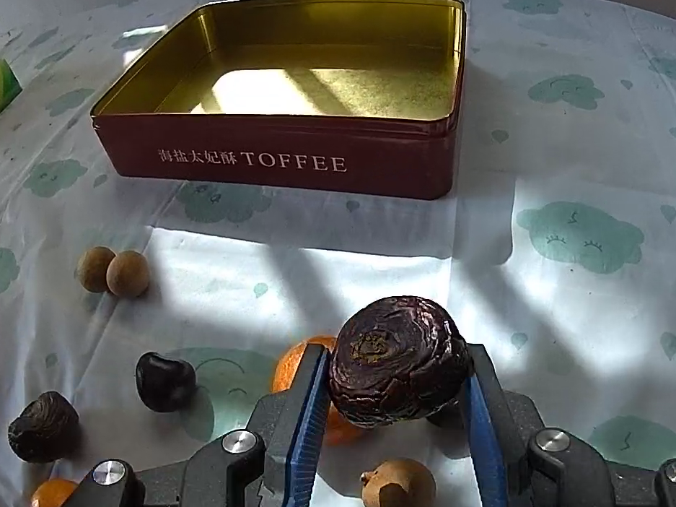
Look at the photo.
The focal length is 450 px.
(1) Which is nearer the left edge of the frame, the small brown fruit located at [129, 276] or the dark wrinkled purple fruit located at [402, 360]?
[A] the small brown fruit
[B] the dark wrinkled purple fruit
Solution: A
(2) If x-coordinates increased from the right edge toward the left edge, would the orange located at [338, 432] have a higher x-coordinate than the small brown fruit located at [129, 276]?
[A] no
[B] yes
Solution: A
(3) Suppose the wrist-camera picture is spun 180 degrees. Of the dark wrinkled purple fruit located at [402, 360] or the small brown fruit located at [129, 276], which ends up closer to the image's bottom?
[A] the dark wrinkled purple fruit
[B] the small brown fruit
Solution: B
